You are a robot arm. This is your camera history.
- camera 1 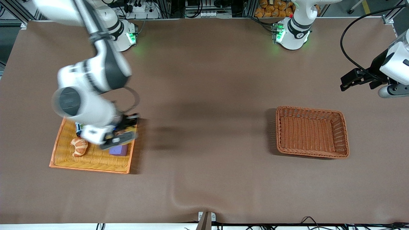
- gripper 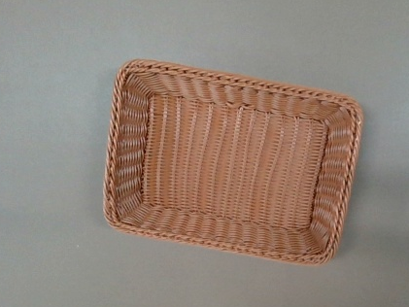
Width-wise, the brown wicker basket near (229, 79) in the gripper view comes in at 244 mm.
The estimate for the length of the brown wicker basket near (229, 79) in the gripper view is 347 mm.
